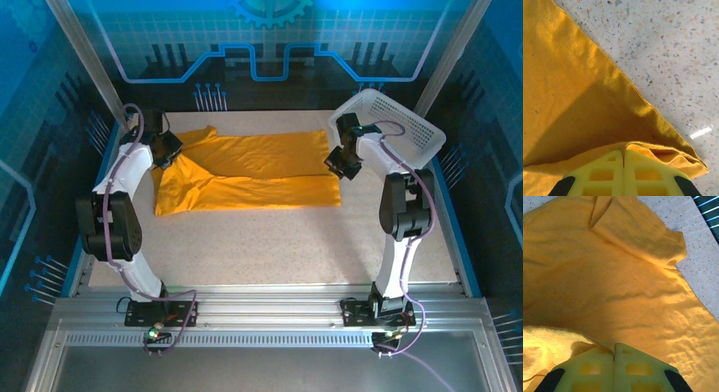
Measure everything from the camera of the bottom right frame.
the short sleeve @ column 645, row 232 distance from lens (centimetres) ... 26.1
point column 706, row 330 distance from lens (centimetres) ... 36.2
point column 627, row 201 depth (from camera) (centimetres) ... 24.2
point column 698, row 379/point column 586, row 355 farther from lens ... point column 698, row 379
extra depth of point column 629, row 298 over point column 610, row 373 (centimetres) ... 19.5
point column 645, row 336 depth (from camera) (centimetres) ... 27.8
